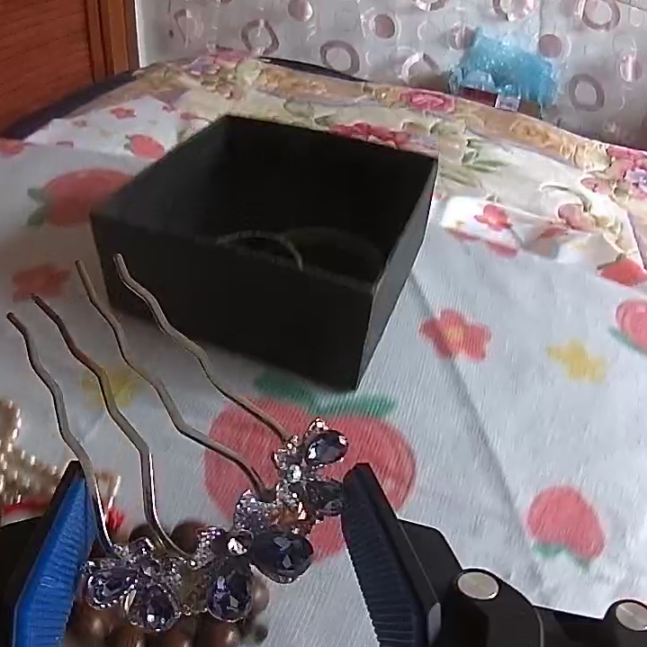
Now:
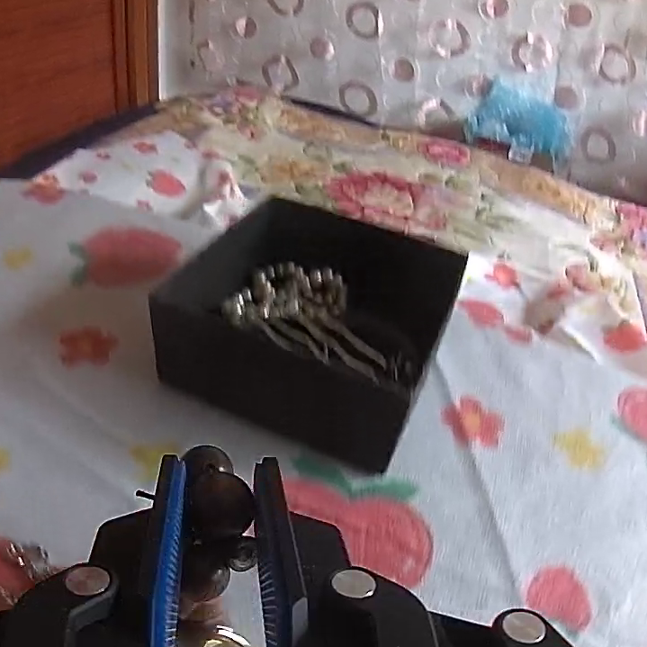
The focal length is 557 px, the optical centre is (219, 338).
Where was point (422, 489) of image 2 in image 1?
[400, 405]
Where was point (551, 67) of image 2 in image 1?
[533, 16]
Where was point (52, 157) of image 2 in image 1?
[28, 128]
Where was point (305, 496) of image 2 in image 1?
[268, 413]
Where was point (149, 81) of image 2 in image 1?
[128, 53]
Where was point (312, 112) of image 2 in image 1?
[292, 69]
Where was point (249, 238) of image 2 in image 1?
[205, 159]
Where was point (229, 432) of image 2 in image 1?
[183, 356]
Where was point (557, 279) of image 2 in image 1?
[550, 219]
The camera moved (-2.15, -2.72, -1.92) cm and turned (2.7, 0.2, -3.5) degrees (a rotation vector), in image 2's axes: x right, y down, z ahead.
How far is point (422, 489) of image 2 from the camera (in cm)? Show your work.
In image 1: (400, 405)
Lens distortion: too large to triangulate
Depth ≈ 23.7 cm
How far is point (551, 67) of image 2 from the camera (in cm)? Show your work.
In image 1: (533, 16)
Lens distortion: too large to triangulate
Depth ≈ 153.4 cm
